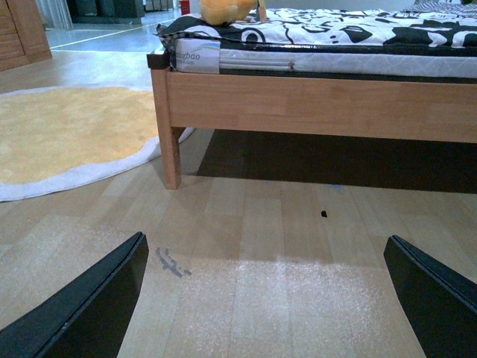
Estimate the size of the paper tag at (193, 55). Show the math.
True size ≈ 12.1 cm
Opposite edges: (175, 55), (219, 57)
Size in the image = √((219 − 175)² + (57 − 55)²) = 44 px
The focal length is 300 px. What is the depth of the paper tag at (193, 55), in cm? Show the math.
Distance = focal length × true size / size in the image = 300 × 12.1 / 44 = 82.5 cm
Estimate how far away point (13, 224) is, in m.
0.86
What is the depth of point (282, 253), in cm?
80.0
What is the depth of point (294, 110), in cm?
83.2
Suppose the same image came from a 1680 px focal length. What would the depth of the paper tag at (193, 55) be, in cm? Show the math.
Distance = focal length × true size / size in the image = 1680 × 12.1 / 44 = 462.0 cm
